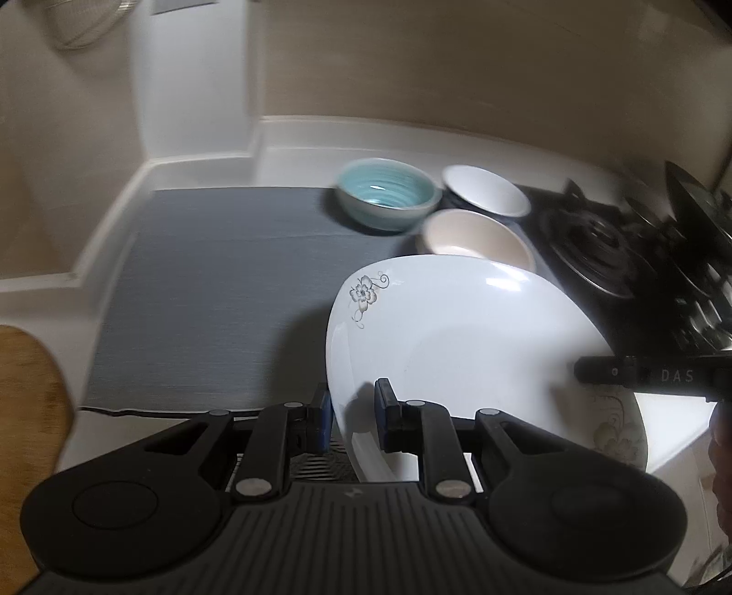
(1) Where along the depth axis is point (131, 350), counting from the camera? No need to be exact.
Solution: 24 cm
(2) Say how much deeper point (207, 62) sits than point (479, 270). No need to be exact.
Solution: 6 cm
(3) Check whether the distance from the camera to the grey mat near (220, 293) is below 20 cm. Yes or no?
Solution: No
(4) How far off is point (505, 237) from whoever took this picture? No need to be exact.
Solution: 35 cm
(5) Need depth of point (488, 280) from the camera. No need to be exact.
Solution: 22 cm
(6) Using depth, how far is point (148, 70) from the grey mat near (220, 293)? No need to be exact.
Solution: 30 cm
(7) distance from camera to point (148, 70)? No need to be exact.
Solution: 27 cm
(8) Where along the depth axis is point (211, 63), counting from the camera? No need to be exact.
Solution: 29 cm
